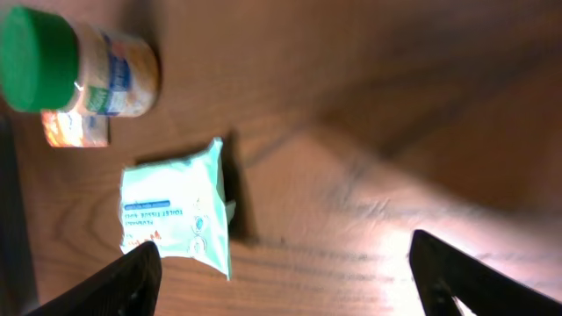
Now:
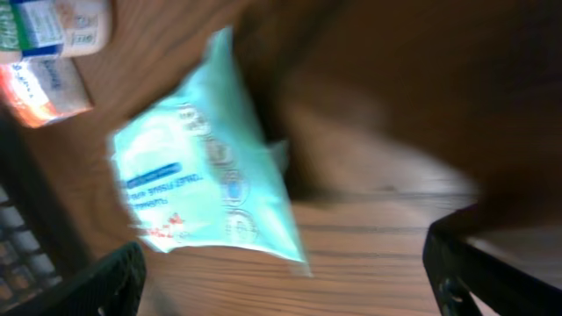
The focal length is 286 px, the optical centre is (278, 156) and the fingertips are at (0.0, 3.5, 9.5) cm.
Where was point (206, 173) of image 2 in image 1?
[186, 211]
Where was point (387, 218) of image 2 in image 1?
[281, 258]
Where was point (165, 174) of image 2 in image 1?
[157, 206]
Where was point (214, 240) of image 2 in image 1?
[178, 252]
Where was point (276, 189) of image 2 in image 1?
[223, 228]
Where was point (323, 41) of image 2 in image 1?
[267, 161]
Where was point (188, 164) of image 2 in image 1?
[176, 203]
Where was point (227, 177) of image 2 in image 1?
[198, 216]
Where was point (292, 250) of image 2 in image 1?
[224, 267]
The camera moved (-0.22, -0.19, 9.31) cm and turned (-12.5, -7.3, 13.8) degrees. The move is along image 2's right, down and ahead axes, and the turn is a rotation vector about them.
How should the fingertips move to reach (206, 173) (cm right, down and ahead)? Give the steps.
Match in image 1: (186, 211)
Lens distortion: small
Without the rotation = (186, 211) rotated by (12.5, 7.3, -13.8) degrees = (234, 163)
Parallax in x = 234 - 206 = 28 px
Pixels from centre = 234 - 278 = -44 px
Depth = (focal length * move right - pixels from centre * move ahead) / parallax = (286 * (-0.22) - (-44) * 9.31) / 28 = (-62.92 - (-409.64)) / 28 = 346.72 / 28 = 12.4 cm
Right of the camera = (x - centre x) * depth / focal length = (206 - 278) * 12.4 / 286 = -3.1 cm
Down from the camera = (y - centre y) * depth / focal length = (173 - 156) * 12.4 / 286 = 0.7 cm
From the fingertips = (right, down, depth) - fingertips = (-3.1, 0.7, 12.4) - (0.0, 3.5, 9.5) = (-3.1, -2.8, 2.9) cm
Between the fingers? no
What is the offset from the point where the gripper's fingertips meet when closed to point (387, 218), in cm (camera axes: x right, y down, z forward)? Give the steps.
Match in image 1: (281, 258)
Lens distortion: small
Without the rotation = (281, 258) rotated by (12.5, 7.3, -13.8) degrees = (333, 185)
Parallax in x = 333 - 387 = -54 px
Pixels from centre = 333 - 278 = 55 px
Depth = (focal length * move right - pixels from centre * move ahead) / parallax = (286 * (-0.22) - 55 * 9.31) / (-54) = (-62.92 - 512.05) / (-54) = -574.97 / (-54) = 10.6 cm
Right of the camera = (x - centre x) * depth / focal length = (387 - 278) * 10.6 / 286 = 4.0 cm
Down from the camera = (y - centre y) * depth / focal length = (218 - 156) * 10.6 / 286 = 2.3 cm
From the fingertips = (right, down, depth) - fingertips = (4.0, 2.3, 10.6) - (0.0, 3.5, 9.5) = (4.0, -1.2, 1.1) cm
Between the fingers? no
